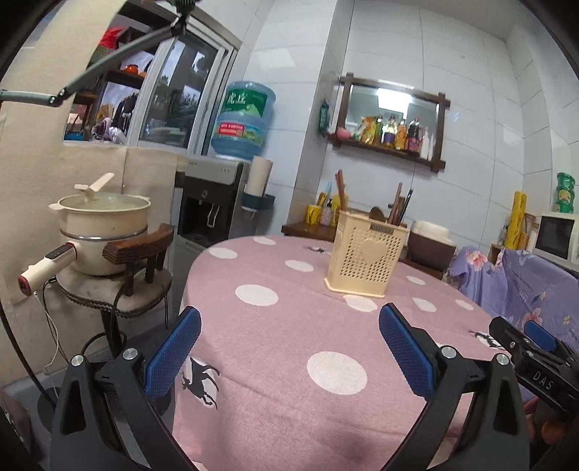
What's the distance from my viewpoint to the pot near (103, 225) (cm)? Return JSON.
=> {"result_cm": 36}
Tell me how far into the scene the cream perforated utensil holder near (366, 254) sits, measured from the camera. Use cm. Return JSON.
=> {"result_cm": 41}
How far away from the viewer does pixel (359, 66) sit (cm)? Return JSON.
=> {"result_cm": 116}
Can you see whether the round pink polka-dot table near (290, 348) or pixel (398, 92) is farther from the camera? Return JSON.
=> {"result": "pixel (398, 92)"}
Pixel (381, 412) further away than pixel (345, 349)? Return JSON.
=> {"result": false}
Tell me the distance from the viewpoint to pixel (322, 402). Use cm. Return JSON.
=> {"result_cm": 17}
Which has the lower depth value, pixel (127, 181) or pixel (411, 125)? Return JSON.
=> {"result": "pixel (127, 181)"}
